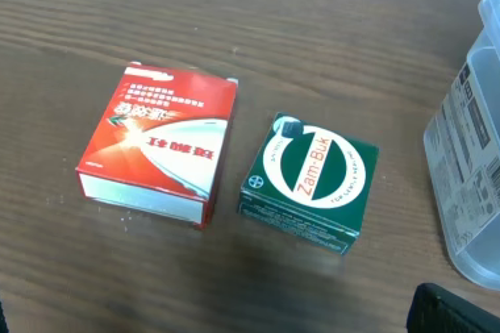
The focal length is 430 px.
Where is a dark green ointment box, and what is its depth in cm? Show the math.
Pixel: (308, 178)
Opposite edges: (255, 158), (366, 203)
Size in pixels = sqrt((366 - 255)**2 + (203 - 158)**2) = 120 px
True size ~ 6.1 cm
Distance from the camera = focal length * true size / size in pixels = 430 * 6.1 / 120 = 21.9 cm
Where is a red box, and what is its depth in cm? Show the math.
Pixel: (148, 167)
Opposite edges: (98, 126), (220, 154)
Size in pixels = sqrt((220 - 98)**2 + (154 - 126)**2) = 125 px
True size ~ 6.9 cm
Distance from the camera = focal length * true size / size in pixels = 430 * 6.9 / 125 = 23.7 cm
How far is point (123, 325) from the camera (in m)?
0.202
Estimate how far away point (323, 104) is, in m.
0.298
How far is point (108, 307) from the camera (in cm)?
20.7
